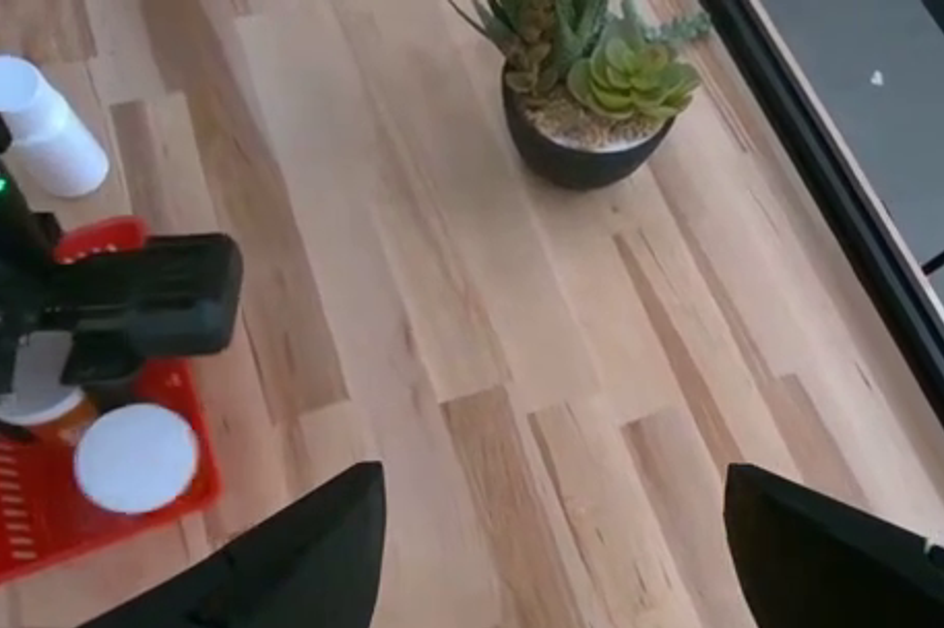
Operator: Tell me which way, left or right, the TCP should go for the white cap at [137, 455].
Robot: Left
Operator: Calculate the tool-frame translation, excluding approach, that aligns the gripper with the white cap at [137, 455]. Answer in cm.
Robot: Left by 16.3 cm, down by 7.5 cm
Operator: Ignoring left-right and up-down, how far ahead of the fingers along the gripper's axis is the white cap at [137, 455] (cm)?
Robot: About 15.5 cm
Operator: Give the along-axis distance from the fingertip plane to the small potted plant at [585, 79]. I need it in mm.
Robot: About 297 mm
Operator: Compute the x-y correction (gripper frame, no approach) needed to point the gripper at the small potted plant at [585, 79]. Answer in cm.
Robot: Right by 3.5 cm, up by 7.7 cm
